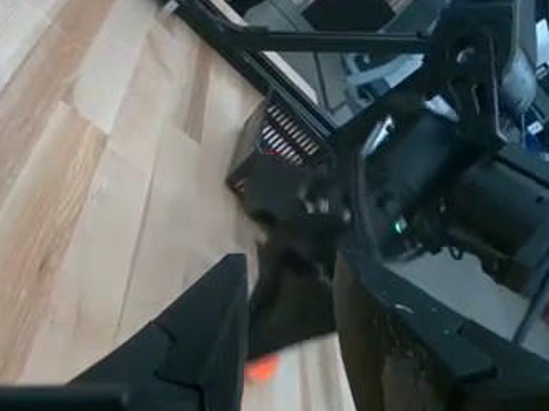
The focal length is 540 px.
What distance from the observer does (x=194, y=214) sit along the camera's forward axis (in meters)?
0.436

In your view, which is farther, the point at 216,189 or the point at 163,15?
the point at 163,15

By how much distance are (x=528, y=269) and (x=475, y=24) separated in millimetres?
151

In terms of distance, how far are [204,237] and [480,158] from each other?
0.696 ft

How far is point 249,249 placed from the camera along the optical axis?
1.563ft

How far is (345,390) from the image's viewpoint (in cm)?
47.4

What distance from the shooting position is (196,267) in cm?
40.1

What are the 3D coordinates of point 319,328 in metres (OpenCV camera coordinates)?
(0.028, 0.078, 0.347)

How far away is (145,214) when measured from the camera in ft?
1.269

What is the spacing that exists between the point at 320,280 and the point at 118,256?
13.0cm

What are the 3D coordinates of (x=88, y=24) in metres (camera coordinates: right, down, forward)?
(-0.168, -0.164, 0.469)

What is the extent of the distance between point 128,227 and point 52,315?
9.7cm

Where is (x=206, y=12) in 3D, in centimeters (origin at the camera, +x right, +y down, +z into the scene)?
(-8.4, -23.7, 64.5)

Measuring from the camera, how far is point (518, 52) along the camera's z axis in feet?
1.101

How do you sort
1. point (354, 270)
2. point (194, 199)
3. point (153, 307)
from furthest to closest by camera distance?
point (194, 199) → point (153, 307) → point (354, 270)

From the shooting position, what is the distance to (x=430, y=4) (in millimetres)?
2943

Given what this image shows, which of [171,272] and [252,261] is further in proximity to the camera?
[252,261]

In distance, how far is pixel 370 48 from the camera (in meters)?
0.677

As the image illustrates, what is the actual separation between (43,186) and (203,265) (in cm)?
13.5

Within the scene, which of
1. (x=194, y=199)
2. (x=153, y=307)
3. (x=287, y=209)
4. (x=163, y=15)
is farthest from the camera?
(x=163, y=15)

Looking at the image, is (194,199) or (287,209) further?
(194,199)

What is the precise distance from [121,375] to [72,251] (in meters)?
0.273

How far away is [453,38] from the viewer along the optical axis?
1.097 ft
